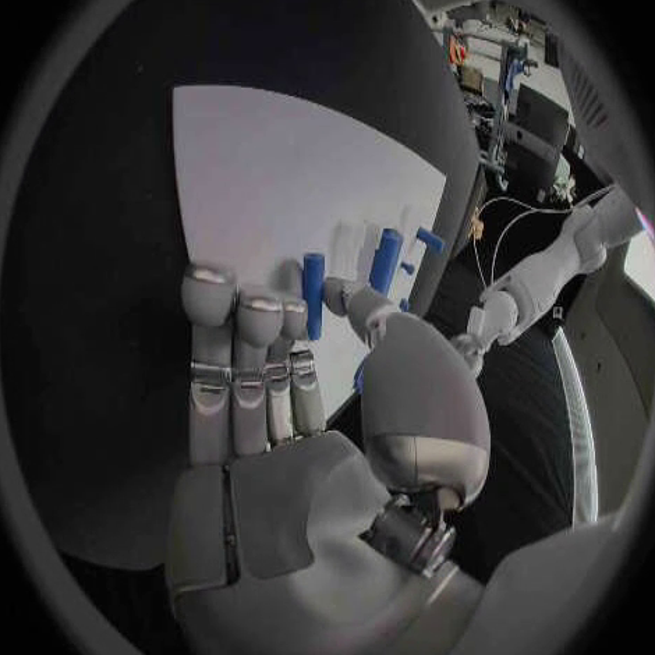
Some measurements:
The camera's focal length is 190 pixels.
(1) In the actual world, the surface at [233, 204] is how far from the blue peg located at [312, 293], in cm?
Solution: 7.1 centimetres.
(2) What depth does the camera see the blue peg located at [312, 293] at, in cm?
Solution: 13.3 centimetres.
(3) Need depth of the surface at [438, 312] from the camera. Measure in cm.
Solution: 152.3 centimetres.
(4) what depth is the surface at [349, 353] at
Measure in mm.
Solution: 280 millimetres.
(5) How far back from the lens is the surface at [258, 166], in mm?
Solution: 82 millimetres.
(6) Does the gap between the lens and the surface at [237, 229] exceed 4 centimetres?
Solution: Yep.
